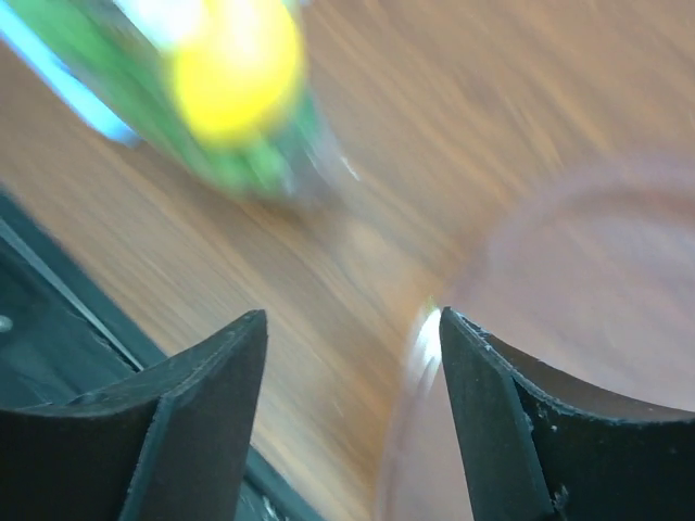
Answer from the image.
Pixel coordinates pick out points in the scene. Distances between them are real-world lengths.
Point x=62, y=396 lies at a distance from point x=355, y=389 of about 0.239 m.
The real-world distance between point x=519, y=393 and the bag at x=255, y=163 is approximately 0.212 m.
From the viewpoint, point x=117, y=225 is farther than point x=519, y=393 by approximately 0.292 m.
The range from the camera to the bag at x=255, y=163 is 0.252 m.
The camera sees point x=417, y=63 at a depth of 0.411 m.
